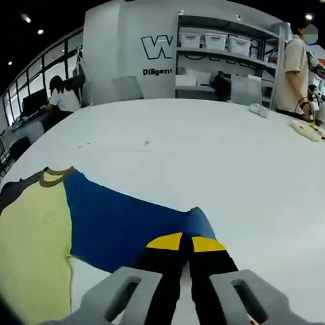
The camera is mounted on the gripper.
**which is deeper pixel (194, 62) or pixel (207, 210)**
pixel (194, 62)

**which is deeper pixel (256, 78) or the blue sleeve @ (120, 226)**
pixel (256, 78)

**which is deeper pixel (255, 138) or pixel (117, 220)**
pixel (255, 138)

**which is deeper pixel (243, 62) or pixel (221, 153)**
pixel (243, 62)

